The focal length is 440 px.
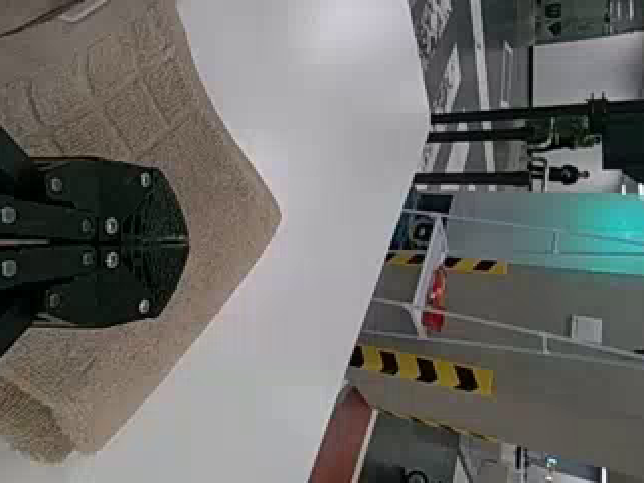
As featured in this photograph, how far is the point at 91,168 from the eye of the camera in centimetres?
14.7

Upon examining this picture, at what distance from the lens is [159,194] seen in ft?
0.60

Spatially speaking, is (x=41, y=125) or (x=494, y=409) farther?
(x=494, y=409)

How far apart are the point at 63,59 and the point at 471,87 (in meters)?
5.22

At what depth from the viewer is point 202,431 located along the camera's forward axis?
328 millimetres

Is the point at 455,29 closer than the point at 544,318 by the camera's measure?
No

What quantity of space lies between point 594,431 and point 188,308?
7.512 feet

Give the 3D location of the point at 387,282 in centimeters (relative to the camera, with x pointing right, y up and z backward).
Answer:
(37.5, -23.6, -249.5)

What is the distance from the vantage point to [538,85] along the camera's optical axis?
9.37 metres

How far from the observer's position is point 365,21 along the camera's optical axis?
0.52 metres

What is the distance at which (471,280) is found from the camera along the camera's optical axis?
7.678ft

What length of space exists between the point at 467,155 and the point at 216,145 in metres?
5.73

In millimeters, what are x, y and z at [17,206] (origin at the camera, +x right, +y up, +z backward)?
(-81, 9, -117)

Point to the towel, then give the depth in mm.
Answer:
[222,212], 274 mm

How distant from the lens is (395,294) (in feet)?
7.95

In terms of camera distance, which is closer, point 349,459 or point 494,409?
point 494,409

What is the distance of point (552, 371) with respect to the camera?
1908 millimetres

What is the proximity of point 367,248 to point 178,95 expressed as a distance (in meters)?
0.38
